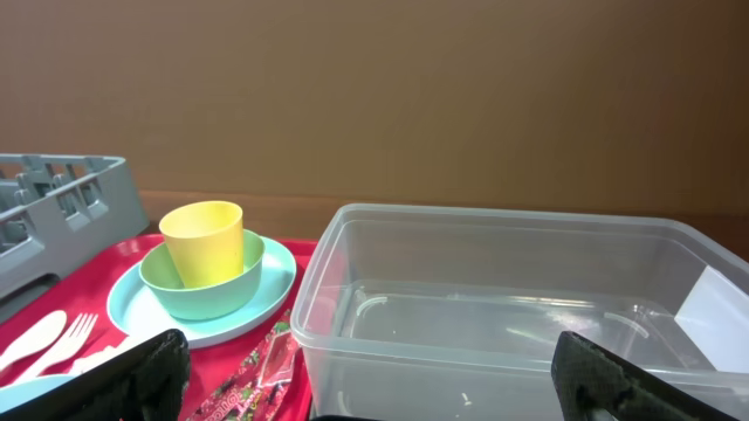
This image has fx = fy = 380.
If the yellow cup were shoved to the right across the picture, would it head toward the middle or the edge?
the middle

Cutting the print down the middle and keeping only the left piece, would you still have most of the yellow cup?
yes

